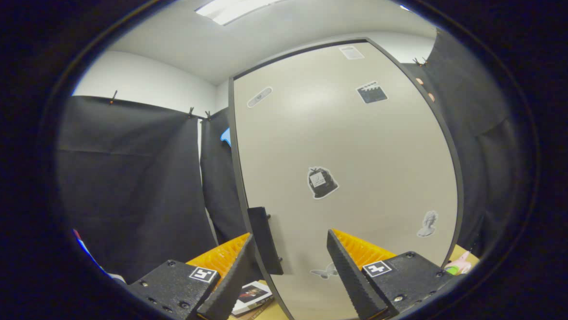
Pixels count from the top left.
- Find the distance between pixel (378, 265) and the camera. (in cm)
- 5.5 cm
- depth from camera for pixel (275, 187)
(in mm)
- 217 mm
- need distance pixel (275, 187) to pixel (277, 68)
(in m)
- 0.242 m
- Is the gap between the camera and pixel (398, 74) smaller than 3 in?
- no
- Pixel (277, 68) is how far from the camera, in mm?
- 246 mm
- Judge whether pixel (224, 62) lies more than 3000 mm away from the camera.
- no
